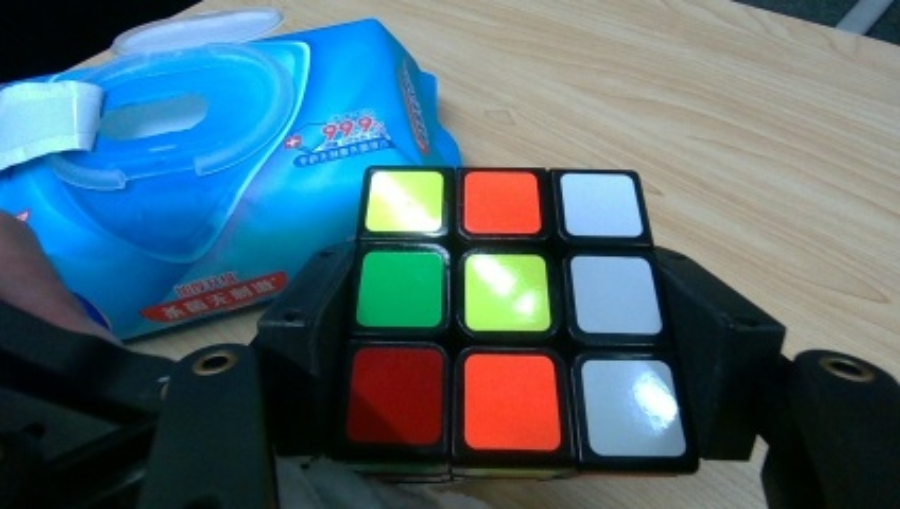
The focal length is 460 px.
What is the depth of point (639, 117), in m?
0.265
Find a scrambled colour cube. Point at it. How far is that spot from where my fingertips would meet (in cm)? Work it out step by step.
Where the fingertips would meet: pixel (485, 281), depth ≈ 11.2 cm
Scrambled colour cube: pixel (506, 308), depth ≈ 7.2 cm
Ahead = object depth − fingertip depth = 7.2 − 11.2 = -4.0 cm
Right of the fingertips ≈ 0.0 cm
Down from the fingertips ≈ 0.2 cm
Total distance = √(ahead² + right² + down²) = √((-4.0)² + 0.0² + 0.2²) = 4.0 cm
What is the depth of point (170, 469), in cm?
4.8
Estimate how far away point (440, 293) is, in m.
0.074
